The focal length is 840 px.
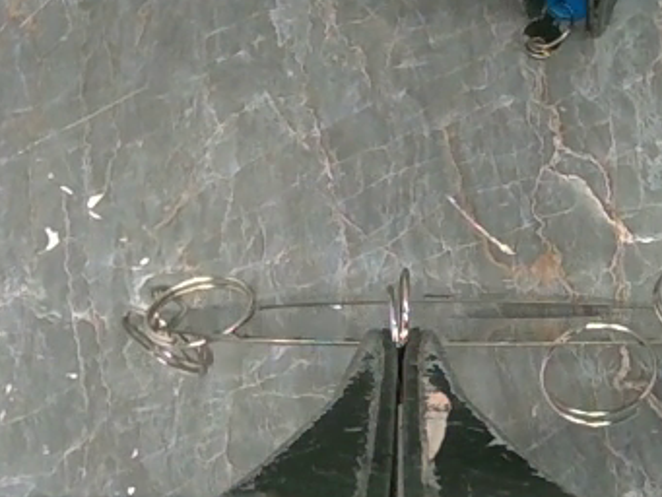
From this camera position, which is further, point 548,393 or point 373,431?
point 548,393

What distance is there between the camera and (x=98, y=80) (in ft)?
1.290

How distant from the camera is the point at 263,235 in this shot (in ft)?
1.080

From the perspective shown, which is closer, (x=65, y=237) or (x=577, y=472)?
(x=577, y=472)

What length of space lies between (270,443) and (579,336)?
115 mm

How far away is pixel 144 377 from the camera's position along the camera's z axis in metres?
0.333

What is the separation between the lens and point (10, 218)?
390mm

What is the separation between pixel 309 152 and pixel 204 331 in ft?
0.261

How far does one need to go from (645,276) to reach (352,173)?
116 mm

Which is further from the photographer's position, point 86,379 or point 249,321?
point 86,379

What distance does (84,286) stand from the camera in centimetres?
35.9

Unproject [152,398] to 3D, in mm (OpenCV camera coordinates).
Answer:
(-67, 57, 328)

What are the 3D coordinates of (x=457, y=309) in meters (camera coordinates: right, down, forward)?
(0.044, 0.021, 0.286)

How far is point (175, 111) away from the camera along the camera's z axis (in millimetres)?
368

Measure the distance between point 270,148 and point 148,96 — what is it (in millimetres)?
72

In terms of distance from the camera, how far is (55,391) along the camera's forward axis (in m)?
0.349

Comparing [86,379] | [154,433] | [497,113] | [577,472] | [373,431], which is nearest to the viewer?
[373,431]

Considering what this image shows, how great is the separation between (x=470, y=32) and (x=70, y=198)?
0.187 meters

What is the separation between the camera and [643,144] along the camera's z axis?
27.5 cm

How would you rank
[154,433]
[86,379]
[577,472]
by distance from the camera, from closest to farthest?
[577,472] < [154,433] < [86,379]

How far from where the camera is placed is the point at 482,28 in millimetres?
316

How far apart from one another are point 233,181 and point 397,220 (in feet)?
0.245

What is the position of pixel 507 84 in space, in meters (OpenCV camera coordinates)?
(0.065, -0.060, 0.304)
